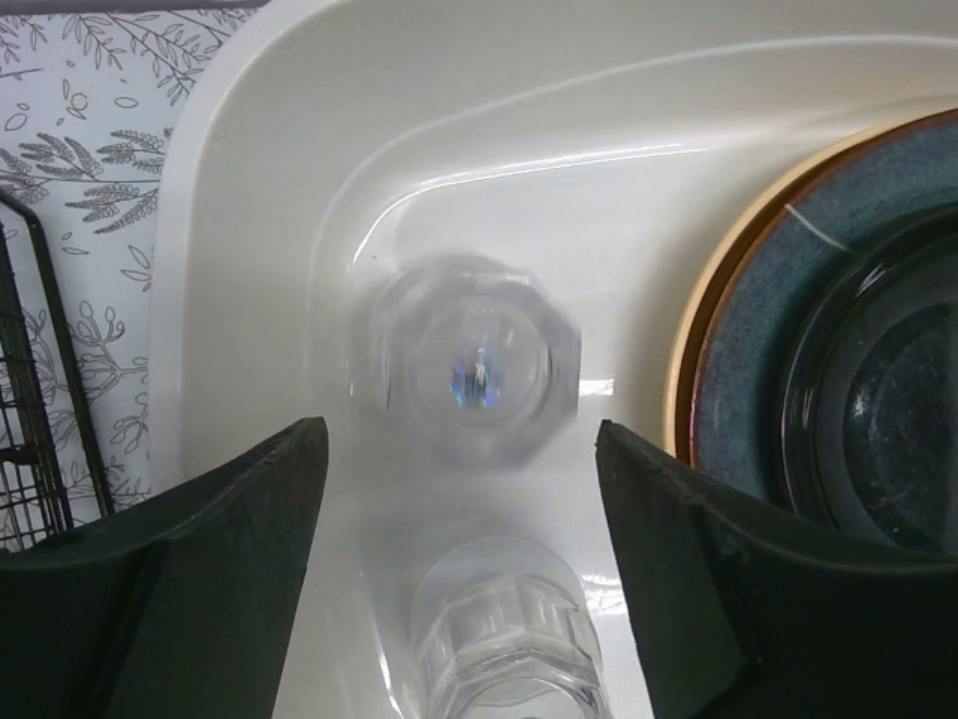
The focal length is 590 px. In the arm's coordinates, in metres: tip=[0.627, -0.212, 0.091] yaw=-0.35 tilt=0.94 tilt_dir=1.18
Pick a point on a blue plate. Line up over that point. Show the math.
Blue plate: at (895, 176)
Going straight down, the gripper lands at: (454, 426)
Gap right in the picture ~ 0.135 m
Gap up in the picture ~ 0.080 m
Picture right, in the arm's axes = (cos(yaw), sin(yaw)) = (cos(-0.35), sin(-0.35)) = (0.939, -0.343)
Picture up, in the arm's axes = (-sin(yaw), cos(yaw)) = (0.343, 0.939)
Move = gap right * picture right + gap up * picture up = 0.135 * (0.939, -0.343) + 0.080 * (0.343, 0.939) = (0.154, 0.029) m
Target = tip + move = (0.627, -0.212) + (0.154, 0.029) = (0.781, -0.183) m
Length of the move = sqrt(0.154**2 + 0.029**2) = 0.157 m
Lined up to begin with (within 0.02 m)? 0.157 >= 0.02, so no
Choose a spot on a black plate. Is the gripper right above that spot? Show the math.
Black plate: at (870, 397)
Going straight down, the gripper lands at: (454, 426)
Gap right in the picture ~ 0.131 m
Gap up in the picture ~ 0.012 m
Picture right, in the arm's axes = (cos(yaw), sin(yaw)) = (cos(-0.35), sin(-0.35)) = (0.939, -0.343)
Picture up, in the arm's axes = (-sin(yaw), cos(yaw)) = (0.343, 0.939)
Move = gap right * picture right + gap up * picture up = 0.131 * (0.939, -0.343) + 0.012 * (0.343, 0.939) = (0.127, -0.034) m
Target = tip + move = (0.627, -0.212) + (0.127, -0.034) = (0.754, -0.246) m
Length of the move = sqrt(0.127**2 + (-0.034)**2) = 0.131 m
Lined up (within 0.02 m)? 0.131 >= 0.02, so no
